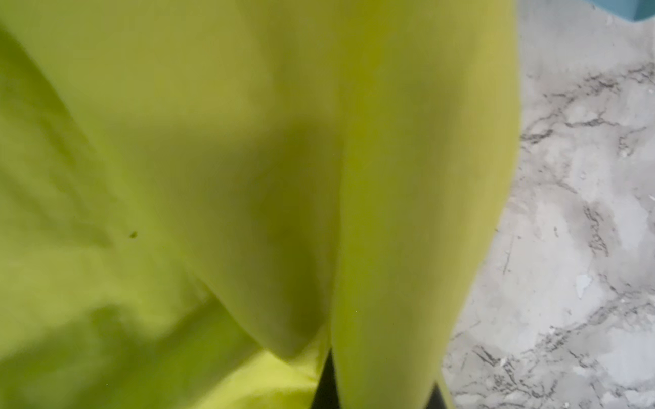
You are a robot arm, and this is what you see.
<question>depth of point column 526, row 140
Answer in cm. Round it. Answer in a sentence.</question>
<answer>Point column 526, row 140 lies at roughly 17 centimetres from the camera.</answer>
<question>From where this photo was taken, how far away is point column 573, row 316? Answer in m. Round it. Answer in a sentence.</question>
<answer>Point column 573, row 316 lies at roughly 0.21 metres from the camera.</answer>
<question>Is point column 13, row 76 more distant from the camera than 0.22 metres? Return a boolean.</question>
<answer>false</answer>
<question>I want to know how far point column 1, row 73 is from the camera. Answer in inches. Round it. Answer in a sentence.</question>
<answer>Point column 1, row 73 appears at a camera distance of 3 inches.</answer>
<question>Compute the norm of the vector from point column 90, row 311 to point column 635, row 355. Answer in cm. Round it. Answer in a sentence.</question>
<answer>Point column 90, row 311 and point column 635, row 355 sit about 33 centimetres from each other.</answer>
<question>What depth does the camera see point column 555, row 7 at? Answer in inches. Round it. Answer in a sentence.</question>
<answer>Relative to the camera, point column 555, row 7 sits at a depth of 6 inches.</answer>
